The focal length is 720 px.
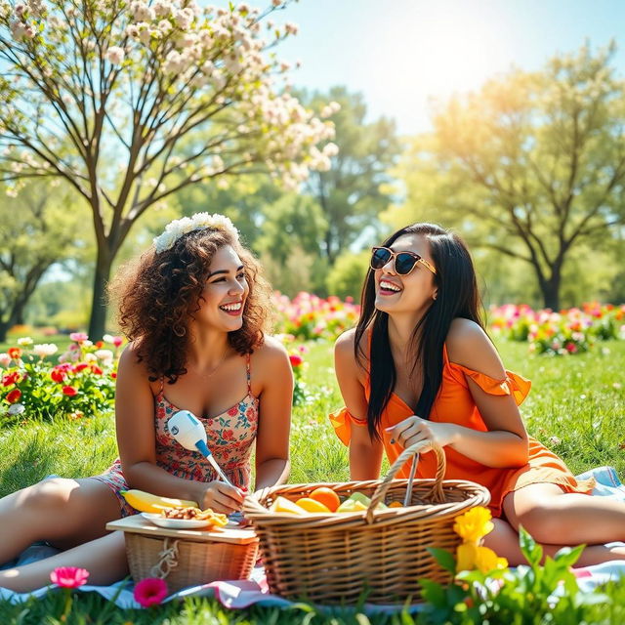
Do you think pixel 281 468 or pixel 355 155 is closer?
pixel 281 468

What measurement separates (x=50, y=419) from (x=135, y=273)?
2.21 meters

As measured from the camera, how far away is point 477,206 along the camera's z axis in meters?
24.0

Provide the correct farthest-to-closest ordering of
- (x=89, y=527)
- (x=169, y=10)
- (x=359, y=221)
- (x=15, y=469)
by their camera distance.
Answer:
(x=359, y=221) → (x=169, y=10) → (x=15, y=469) → (x=89, y=527)

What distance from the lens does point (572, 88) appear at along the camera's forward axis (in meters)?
22.6

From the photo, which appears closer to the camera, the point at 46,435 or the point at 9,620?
the point at 9,620

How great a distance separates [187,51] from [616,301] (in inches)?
1174

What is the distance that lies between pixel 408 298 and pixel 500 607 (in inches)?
49.0

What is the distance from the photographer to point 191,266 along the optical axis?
9.34 ft

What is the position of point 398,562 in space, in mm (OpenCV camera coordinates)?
(239, 692, 1985)

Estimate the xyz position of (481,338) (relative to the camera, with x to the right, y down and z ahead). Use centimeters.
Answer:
(63, 10, 268)

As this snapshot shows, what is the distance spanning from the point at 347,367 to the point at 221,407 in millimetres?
531

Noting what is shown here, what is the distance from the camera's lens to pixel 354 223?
123 feet

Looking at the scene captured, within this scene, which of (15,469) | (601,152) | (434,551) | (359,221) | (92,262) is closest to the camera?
(434,551)

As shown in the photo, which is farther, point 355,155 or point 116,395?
point 355,155

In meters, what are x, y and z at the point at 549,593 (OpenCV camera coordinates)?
(0.59, 0.70, 1.80)

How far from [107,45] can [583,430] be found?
6172mm

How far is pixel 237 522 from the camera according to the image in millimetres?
2504

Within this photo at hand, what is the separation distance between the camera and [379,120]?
125 ft

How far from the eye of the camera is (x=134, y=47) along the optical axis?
799 centimetres

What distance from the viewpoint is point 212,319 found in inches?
112

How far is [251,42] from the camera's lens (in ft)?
24.7

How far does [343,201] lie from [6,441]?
110 feet
